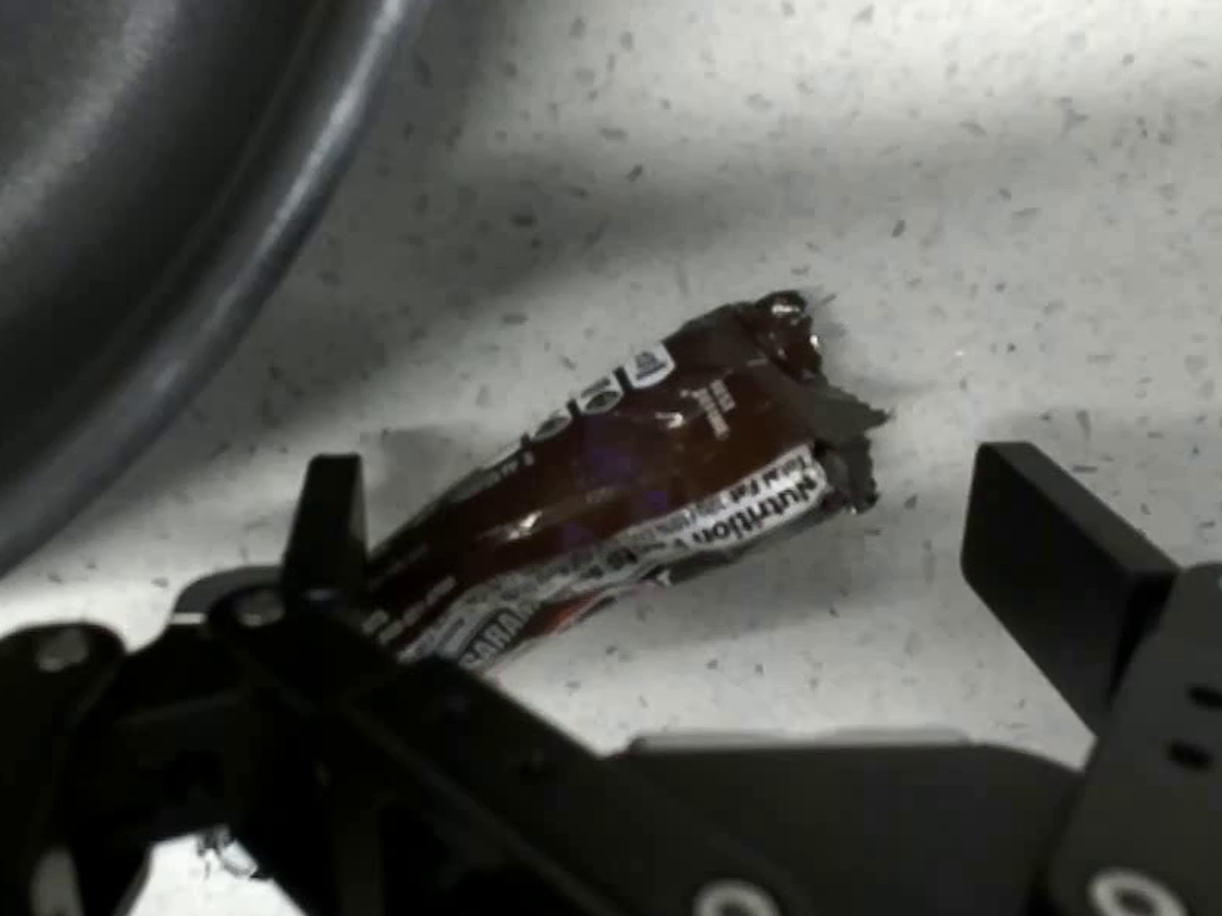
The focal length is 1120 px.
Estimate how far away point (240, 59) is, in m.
0.138
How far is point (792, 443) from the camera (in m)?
0.155
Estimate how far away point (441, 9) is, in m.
0.156
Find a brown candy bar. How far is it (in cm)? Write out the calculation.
Location: (701, 454)
Opposite edges: (573, 398), (650, 584)
Size in pixels = √((650 − 573)² + (584 − 398)²) = 201 px
Real size ≈ 3.0 cm
Depth = focal length × real size ÷ size in pixels = 1120 × 3.0 ÷ 201 = 16.7 cm
